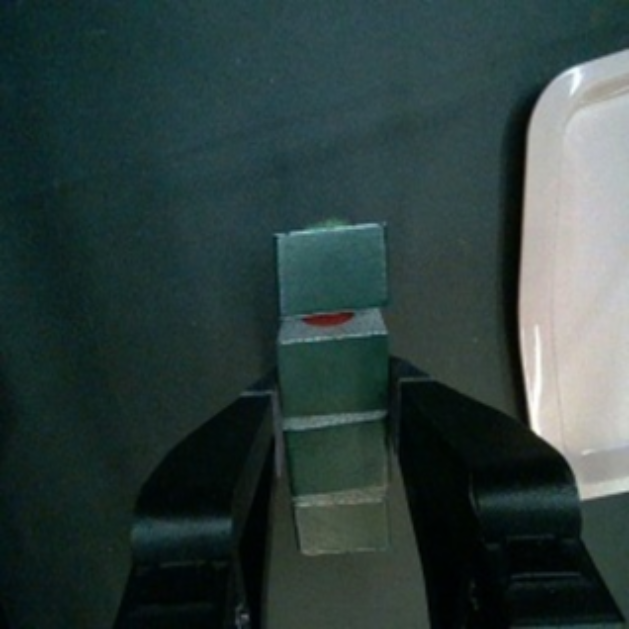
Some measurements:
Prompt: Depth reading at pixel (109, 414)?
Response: about 0.188 metres

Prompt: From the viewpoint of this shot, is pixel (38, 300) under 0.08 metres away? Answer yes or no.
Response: no

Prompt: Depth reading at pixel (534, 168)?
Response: about 0.154 metres

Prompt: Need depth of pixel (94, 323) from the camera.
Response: about 0.178 metres

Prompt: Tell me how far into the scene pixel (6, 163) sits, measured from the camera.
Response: about 0.164 metres

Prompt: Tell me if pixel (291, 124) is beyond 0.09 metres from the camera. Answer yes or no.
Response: yes

